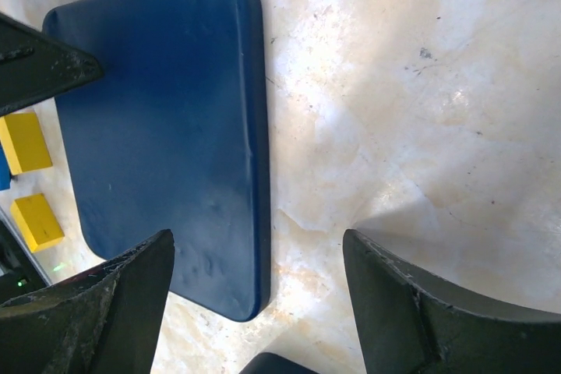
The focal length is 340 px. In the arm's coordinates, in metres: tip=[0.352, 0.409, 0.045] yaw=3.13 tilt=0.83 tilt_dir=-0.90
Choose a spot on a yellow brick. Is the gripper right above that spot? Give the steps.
Yellow brick: pixel (33, 214)
Where the gripper would land: (287, 220)
Gap right in the picture ≈ -0.276 m
Gap up in the picture ≈ -0.050 m
Picture right, in the arm's axes = (cos(yaw), sin(yaw)) = (cos(3.13), sin(3.13)) = (-1.000, 0.012)
Picture up, in the arm's axes = (-sin(yaw), cos(yaw)) = (-0.012, -1.000)
Move = gap right × picture right + gap up × picture up = -0.276 × (-1.000, 0.012) + (-0.050) × (-0.012, -1.000) = (0.277, 0.047) m
New position = tip + move = (0.352, 0.409) + (0.277, 0.047) = (0.629, 0.456) m
Distance to move = √(0.277² + 0.047²) = 0.281 m
Lined up (within 0.02 m)? 0.281 ≥ 0.02, so no
